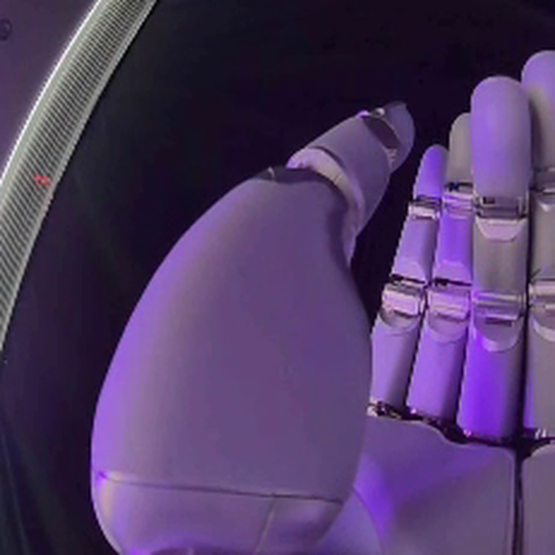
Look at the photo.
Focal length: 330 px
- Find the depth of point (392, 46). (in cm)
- 44.2 cm, roughly.
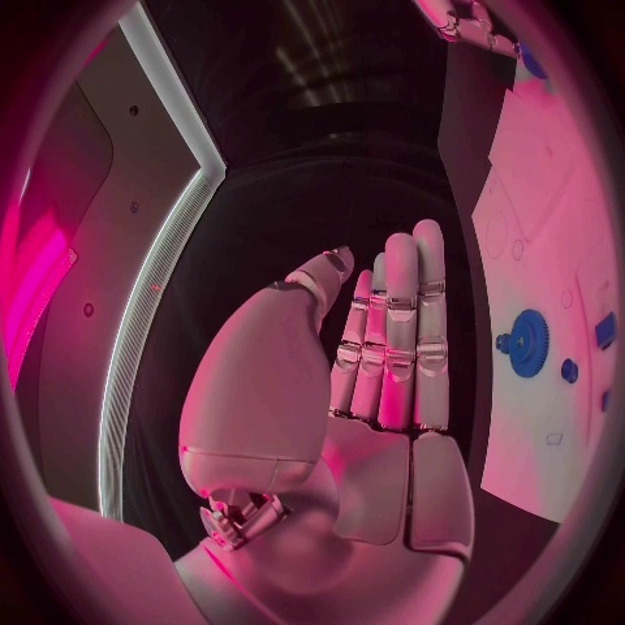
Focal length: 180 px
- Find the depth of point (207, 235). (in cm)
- 83.3 cm, roughly.
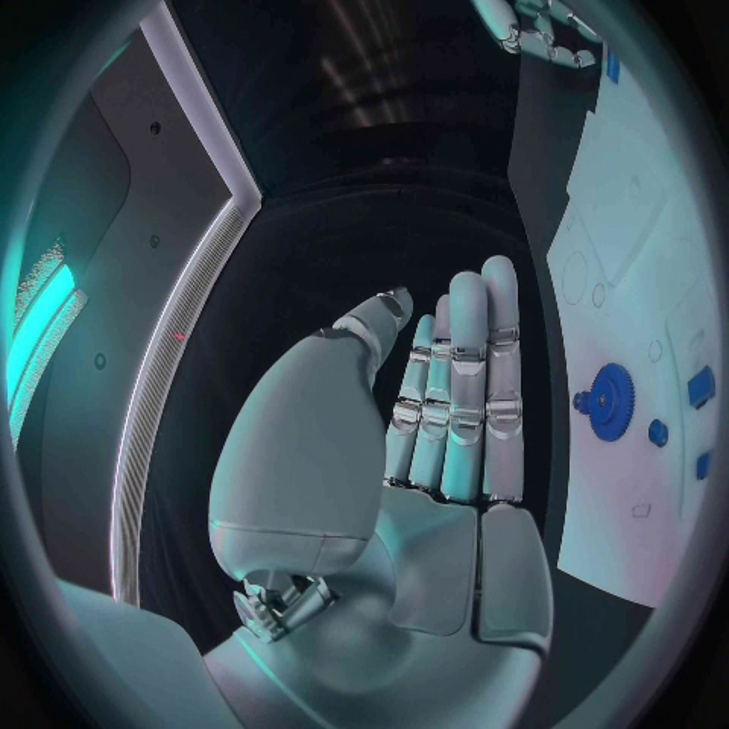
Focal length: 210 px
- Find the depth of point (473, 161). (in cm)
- 52.7 cm, roughly.
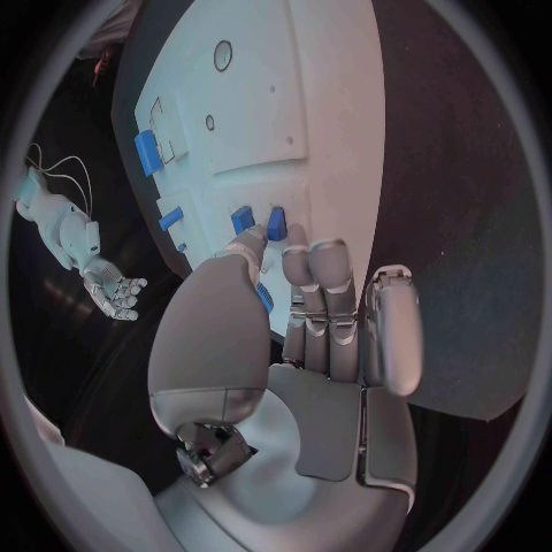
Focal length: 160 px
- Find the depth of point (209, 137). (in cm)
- 11.9 cm, roughly.
